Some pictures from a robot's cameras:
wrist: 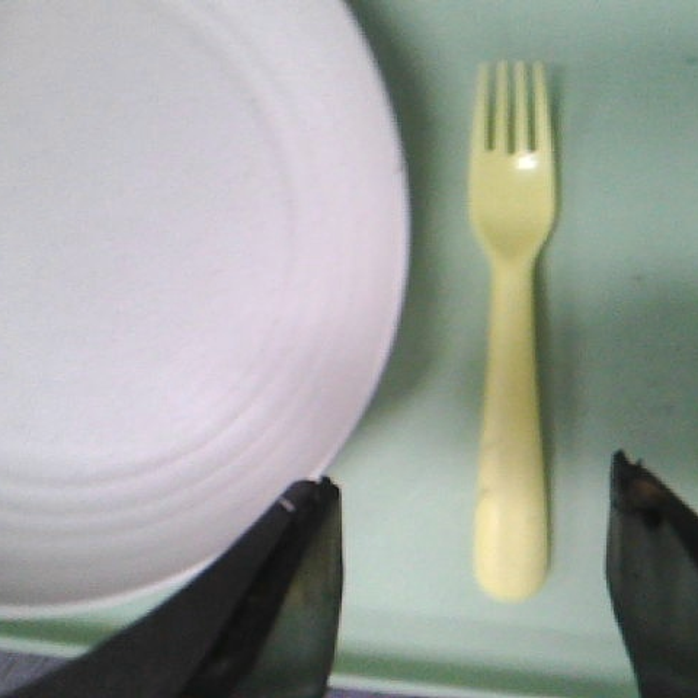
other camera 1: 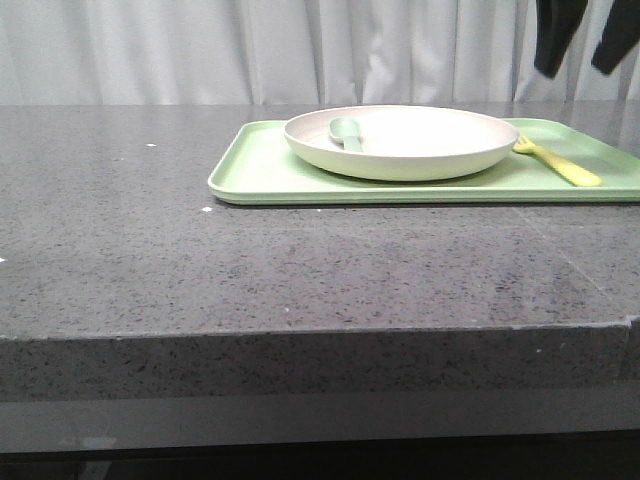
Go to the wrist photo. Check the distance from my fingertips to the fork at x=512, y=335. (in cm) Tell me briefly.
roughly 9.8 centimetres

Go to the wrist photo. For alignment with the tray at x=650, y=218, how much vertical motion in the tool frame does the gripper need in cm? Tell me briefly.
Offset is 2.8 centimetres up.

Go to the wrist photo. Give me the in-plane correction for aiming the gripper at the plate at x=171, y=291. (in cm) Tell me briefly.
9.0 centimetres left and 0.6 centimetres up, roughly.

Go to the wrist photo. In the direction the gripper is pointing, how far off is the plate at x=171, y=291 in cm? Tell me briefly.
About 10.9 centimetres along the axis.

